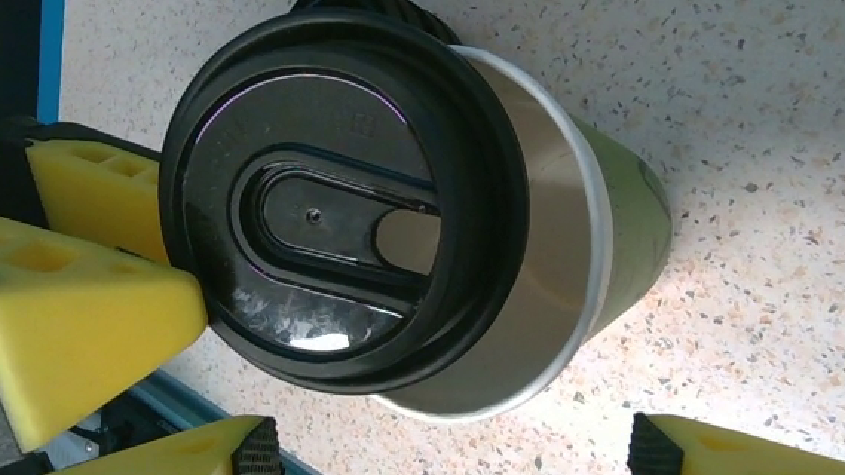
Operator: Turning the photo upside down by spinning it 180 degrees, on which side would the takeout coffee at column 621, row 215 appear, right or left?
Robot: Left
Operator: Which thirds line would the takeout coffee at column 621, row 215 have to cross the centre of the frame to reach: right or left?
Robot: Left
